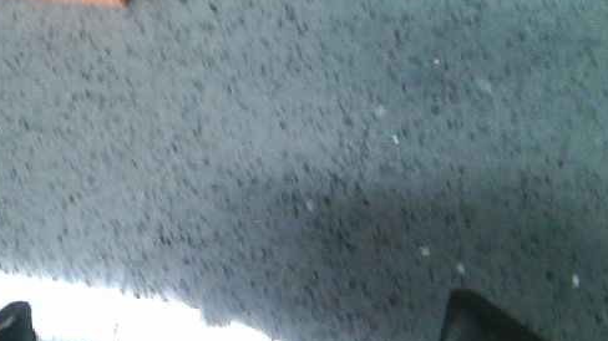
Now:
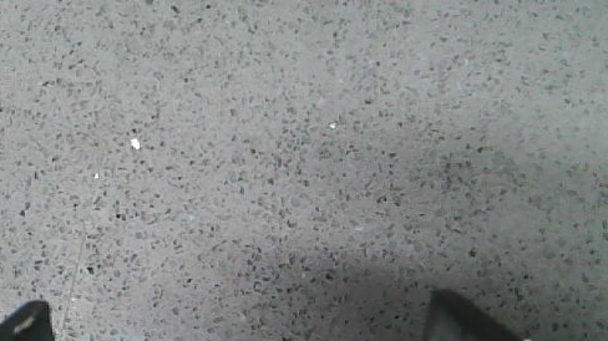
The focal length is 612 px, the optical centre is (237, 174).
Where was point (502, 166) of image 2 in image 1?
[586, 181]
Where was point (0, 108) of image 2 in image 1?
[26, 127]
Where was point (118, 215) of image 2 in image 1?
[164, 243]
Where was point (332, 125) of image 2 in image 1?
[394, 138]
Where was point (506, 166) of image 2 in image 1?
[590, 181]
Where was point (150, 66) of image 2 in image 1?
[188, 74]
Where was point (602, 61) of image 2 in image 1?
out of view
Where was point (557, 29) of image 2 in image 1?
out of view
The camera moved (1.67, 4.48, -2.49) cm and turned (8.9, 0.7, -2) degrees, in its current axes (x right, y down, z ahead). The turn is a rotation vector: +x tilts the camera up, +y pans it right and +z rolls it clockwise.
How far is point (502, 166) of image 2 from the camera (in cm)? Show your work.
Same point in image 1: (586, 181)
Lens distortion: small
Corrected for the turn = (586, 181) rotated by (-8.9, -0.7, 2) degrees = (579, 289)
Disparity in y = 289 - 166 = 123 px
Pixels from centre = 289 - 174 = 115 px
Depth = (focal length · move down - pixels from centre · move ahead) / disparity = (612 · 4.48 - 115 · (-2.49)) / 123 = (2741.76 - (-286.35)) / 123 = 3028.11 / 123 = 24.6 cm
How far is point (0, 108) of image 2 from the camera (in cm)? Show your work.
Same point in image 1: (26, 127)
Lens distortion: small
Corrected for the turn = (26, 127) rotated by (-8.9, -0.7, 2) degrees = (18, 215)
Disparity in y = 215 - 108 = 107 px
Pixels from centre = 215 - 174 = 41 px
Depth = (focal length · move down - pixels from centre · move ahead) / disparity = (612 · 4.48 - 41 · (-2.49)) / 107 = (2741.76 - (-102.09)) / 107 = 2843.85 / 107 = 26.6 cm
